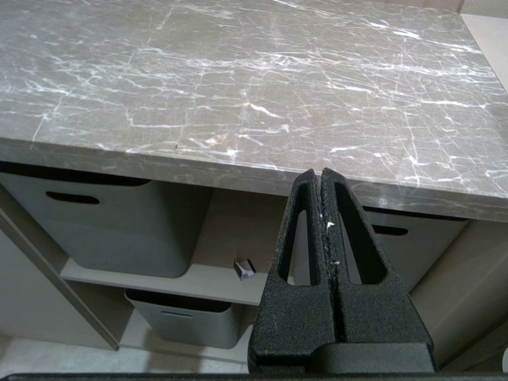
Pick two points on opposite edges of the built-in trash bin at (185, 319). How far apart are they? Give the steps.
Physical span ≈ 24.8 cm
Edges: (140, 313), (239, 327)
Apparent span = √((239 - 140)² + (327 - 313)²) = 100 px
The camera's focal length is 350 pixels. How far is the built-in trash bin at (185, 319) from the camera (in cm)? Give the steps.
Depth = focal length · physical span / apparent span = 350 · 24.8 / 100 = 86.8 cm
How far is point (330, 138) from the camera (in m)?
0.372
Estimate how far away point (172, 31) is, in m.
0.526
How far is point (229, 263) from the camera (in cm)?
73.7
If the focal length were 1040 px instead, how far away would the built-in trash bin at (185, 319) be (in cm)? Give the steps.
Depth = focal length · physical span / apparent span = 1040 · 24.8 / 100 = 257.9 cm
